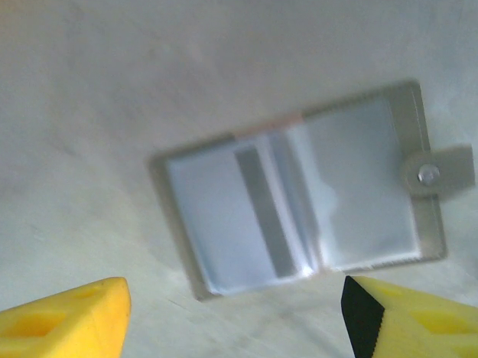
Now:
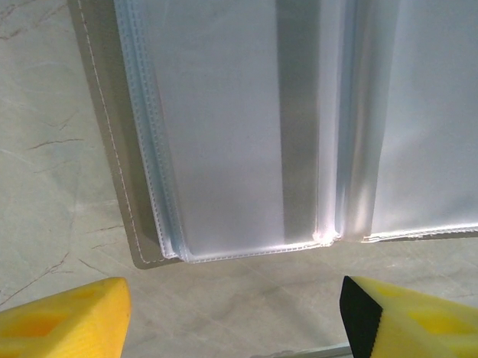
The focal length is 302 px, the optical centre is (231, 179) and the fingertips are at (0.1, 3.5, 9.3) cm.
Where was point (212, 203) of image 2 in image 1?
[229, 258]
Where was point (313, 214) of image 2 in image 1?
[290, 259]
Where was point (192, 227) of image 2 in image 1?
[221, 273]
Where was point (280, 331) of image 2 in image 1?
[300, 346]
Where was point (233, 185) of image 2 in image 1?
[237, 247]
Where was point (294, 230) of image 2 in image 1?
[281, 270]
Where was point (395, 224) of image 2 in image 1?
[347, 259]
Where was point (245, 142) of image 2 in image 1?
[237, 224]
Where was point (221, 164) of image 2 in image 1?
[228, 236]
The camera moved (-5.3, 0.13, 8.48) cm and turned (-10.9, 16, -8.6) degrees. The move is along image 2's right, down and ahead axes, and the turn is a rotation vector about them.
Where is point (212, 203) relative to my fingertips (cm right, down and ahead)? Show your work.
Same point in image 1: (229, 258)
Lens distortion: small
Corrected for the turn = (229, 258) rotated by (10.9, -16, 8.6) degrees = (136, 193)
Shift in x = 136 - 212 = -76 px
Pixels from centre = 136 - 231 = -95 px
Depth = (focal length * move right - pixels from centre * move ahead) / shift = (302 * (-5.3) - (-95) * 8.48) / (-76) = (-1600.6 - (-805.6)) / (-76) = -795 / (-76) = 10.5 cm
Right of the camera = (x - centre x) * depth / focal length = (212 - 231) * 10.5 / 302 = -0.7 cm
Down from the camera = (y - centre y) * depth / focal length = (203 - 179) * 10.5 / 302 = 0.8 cm
From the fingertips = (right, down, depth) - fingertips = (-0.7, 0.8, 10.5) - (0.1, 3.5, 9.3) = (-0.8, -2.7, 1.2) cm
Between the fingers? no
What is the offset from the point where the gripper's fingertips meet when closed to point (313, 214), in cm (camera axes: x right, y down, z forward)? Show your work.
Same point in image 1: (290, 259)
Lens distortion: small
Corrected for the turn = (290, 259) rotated by (10.9, -16, 8.6) degrees = (197, 200)
Shift in x = 197 - 313 = -116 px
Pixels from centre = 197 - 231 = -34 px
Depth = (focal length * move right - pixels from centre * move ahead) / shift = (302 * (-5.3) - (-34) * 8.48) / (-116) = (-1600.6 - (-288.32)) / (-116) = -1312.28 / (-116) = 11.3 cm
Right of the camera = (x - centre x) * depth / focal length = (313 - 231) * 11.3 / 302 = 3.1 cm
Down from the camera = (y - centre y) * depth / focal length = (214 - 179) * 11.3 / 302 = 1.3 cm
From the fingertips = (right, down, depth) - fingertips = (3.1, 1.3, 11.3) - (0.1, 3.5, 9.3) = (3.0, -2.2, 2.0) cm
Between the fingers? no
